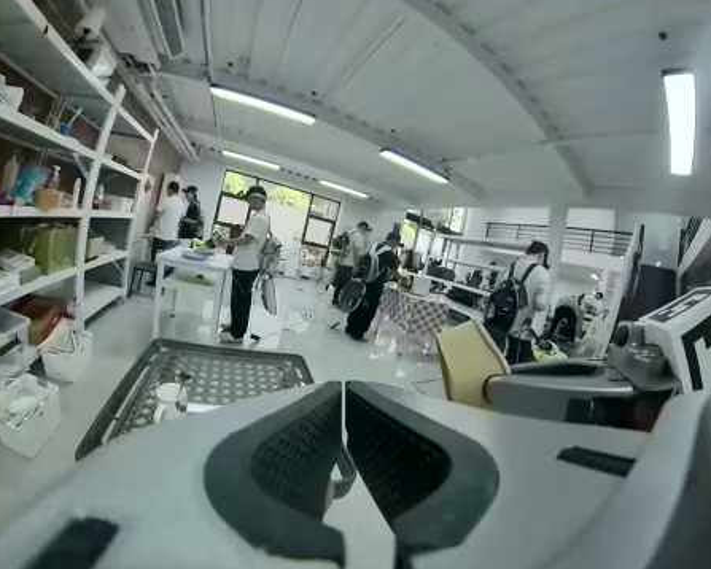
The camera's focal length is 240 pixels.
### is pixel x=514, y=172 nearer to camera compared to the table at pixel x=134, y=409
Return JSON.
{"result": false}

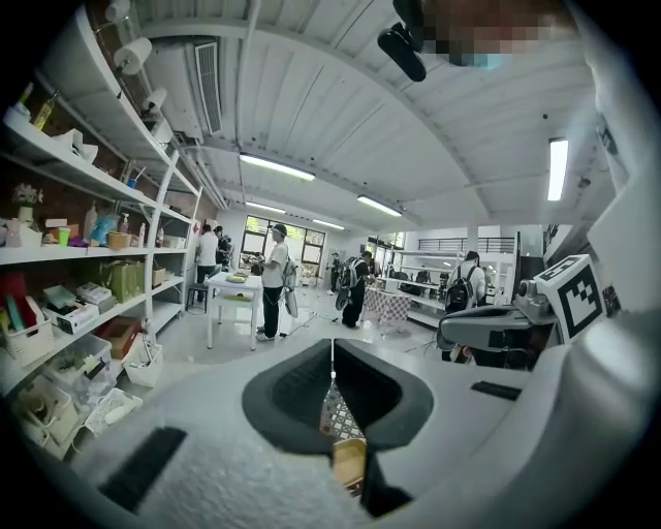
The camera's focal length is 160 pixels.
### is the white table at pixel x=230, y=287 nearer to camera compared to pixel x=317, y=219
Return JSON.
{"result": true}

